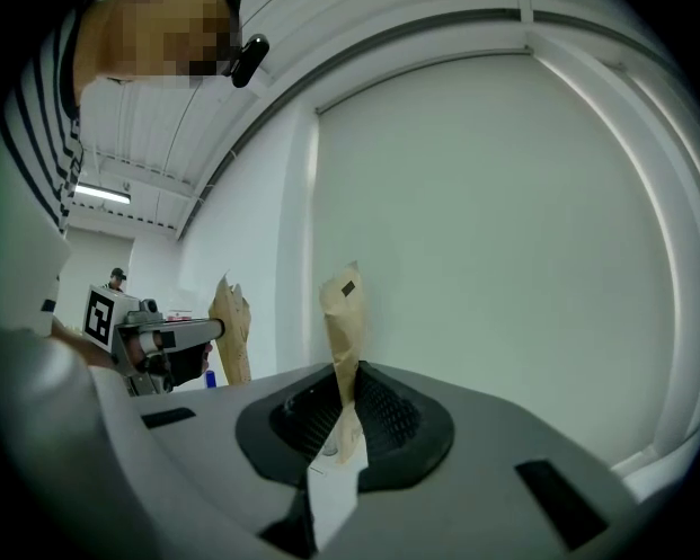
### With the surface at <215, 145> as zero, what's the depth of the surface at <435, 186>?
-77.3 centimeters

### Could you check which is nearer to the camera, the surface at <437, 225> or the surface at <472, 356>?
the surface at <472, 356>

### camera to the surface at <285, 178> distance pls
66.3 centimeters

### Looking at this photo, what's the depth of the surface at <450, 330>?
41.8 centimeters

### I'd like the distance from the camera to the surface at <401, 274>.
51.1 centimeters

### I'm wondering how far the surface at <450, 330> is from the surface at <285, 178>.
84.9 centimeters

